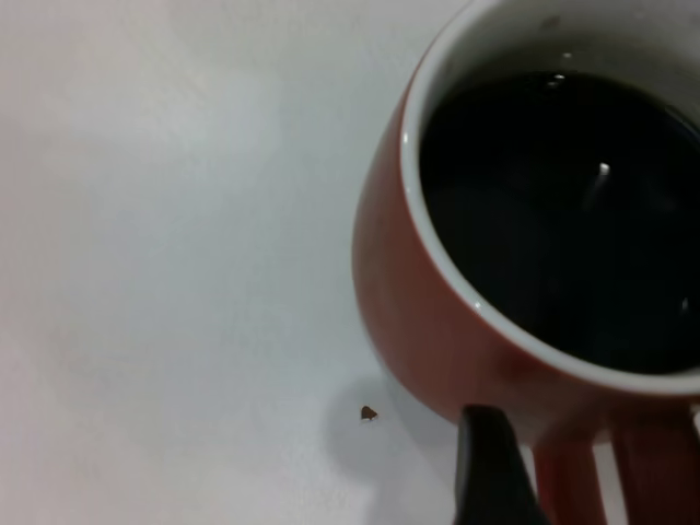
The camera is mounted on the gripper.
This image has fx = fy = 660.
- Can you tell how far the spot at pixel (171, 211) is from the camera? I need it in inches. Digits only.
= 8.1
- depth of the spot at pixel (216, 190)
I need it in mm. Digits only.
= 209
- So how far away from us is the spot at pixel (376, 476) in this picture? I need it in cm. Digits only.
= 18.9
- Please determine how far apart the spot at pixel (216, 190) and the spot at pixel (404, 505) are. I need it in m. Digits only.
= 0.110
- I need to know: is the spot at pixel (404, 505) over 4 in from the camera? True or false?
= True.
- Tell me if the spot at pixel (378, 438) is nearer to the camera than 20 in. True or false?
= True.
